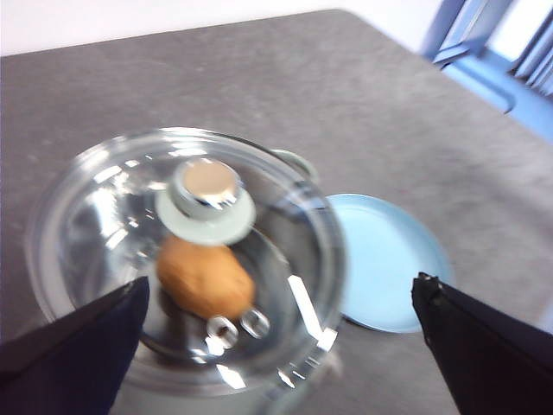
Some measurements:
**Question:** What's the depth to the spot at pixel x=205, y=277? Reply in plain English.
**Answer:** 33.5 cm from the camera.

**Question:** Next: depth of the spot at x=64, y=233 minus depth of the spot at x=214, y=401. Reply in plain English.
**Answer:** 4.3 cm behind.

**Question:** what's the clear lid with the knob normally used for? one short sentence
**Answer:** It covers a pot or pan to keep in heat and steam while cooking.

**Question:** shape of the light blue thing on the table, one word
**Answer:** round

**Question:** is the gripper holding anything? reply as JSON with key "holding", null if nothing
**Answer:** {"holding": null}

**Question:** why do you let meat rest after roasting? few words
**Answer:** so it keeps its juices

